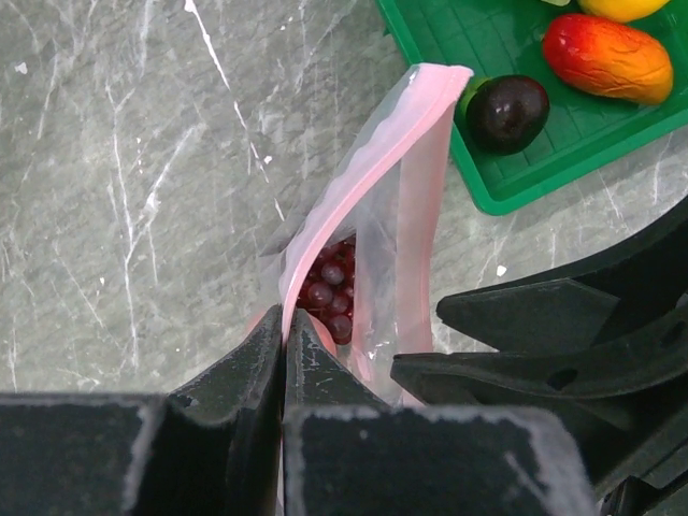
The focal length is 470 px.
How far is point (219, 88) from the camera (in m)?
0.440
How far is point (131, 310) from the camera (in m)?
0.465
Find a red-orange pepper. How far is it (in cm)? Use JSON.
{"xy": [607, 56], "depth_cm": 36.7}
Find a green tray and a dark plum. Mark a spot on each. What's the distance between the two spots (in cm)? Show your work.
Green tray: pixel (519, 194), depth ~ 36.9 cm
Dark plum: pixel (507, 111), depth ~ 36.5 cm
Gap across the image ~ 6.6 cm
Depth gap = 36.9 - 36.5 = 0.4 cm
Straight-line distance = sqrt(gap across the image**2 + depth gap**2) = sqrt(6.6**2 + 0.4**2) = 6.6 cm
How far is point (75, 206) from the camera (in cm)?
46.0
